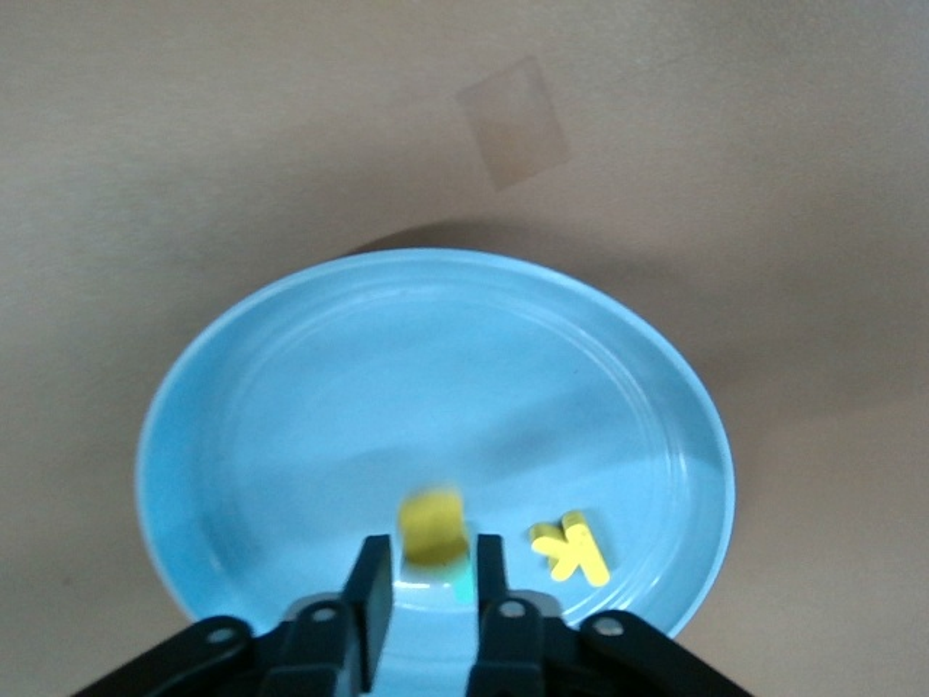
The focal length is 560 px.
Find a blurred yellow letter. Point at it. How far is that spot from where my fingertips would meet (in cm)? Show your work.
Where the fingertips would meet: pixel (433, 567), depth ≈ 16.4 cm
Blurred yellow letter: pixel (433, 526), depth ≈ 14.2 cm
Ahead = object depth - fingertip depth = 14.2 - 16.4 = -2.2 cm
Right of the fingertips ≈ 0.1 cm
Down from the fingertips ≈ -1.9 cm
Straight-line distance = sqrt(ahead^2 + right^2 + down^2) = sqrt((-2.2)^2 + 0.1^2 + (-1.9)^2) = 2.9 cm
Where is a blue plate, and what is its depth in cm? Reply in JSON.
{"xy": [363, 376], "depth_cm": 18.6}
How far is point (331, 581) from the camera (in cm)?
22.3
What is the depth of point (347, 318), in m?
0.174
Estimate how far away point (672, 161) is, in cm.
16.4
